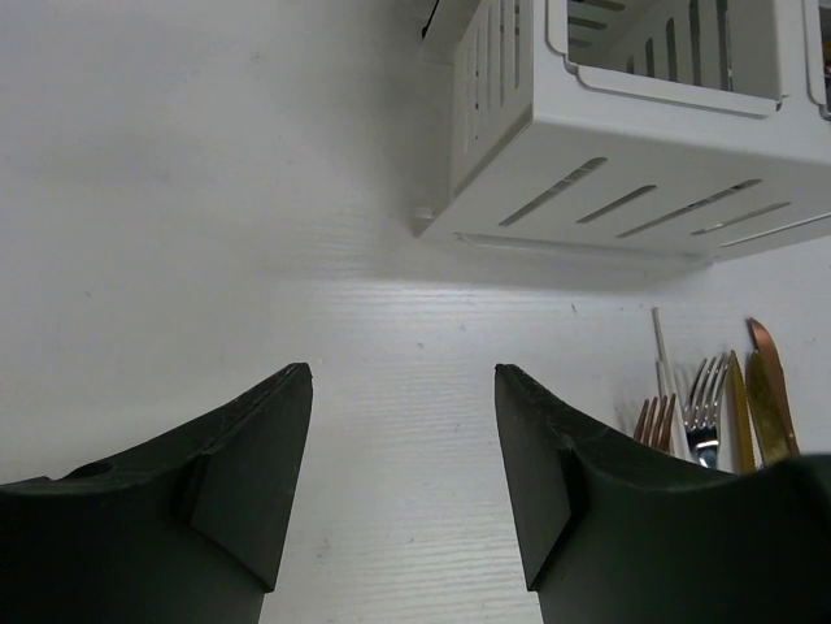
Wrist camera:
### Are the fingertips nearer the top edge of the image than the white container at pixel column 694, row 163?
No.

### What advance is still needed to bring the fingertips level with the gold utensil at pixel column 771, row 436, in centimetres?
Around 5.4cm.

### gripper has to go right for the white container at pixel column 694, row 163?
Yes.

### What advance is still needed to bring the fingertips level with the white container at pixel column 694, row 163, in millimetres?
Around 58mm.

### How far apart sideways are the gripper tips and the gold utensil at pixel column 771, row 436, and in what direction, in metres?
Right by 0.219m.

